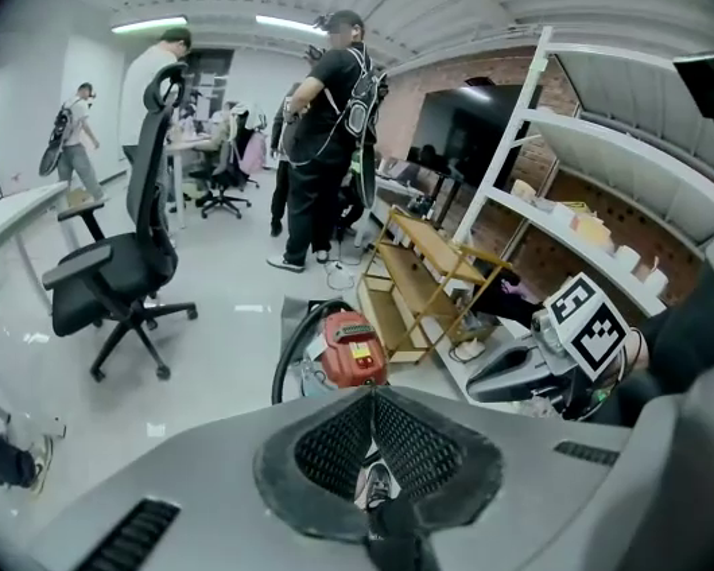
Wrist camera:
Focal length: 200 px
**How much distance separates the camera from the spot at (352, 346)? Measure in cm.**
Roughly 65.8 centimetres from the viewpoint.

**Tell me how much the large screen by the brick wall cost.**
I can't tell what the screen cost from the photo.

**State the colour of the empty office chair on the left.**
The office chair is black.

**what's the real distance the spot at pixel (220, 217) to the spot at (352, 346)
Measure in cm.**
225.7 centimetres

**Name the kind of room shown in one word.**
Office

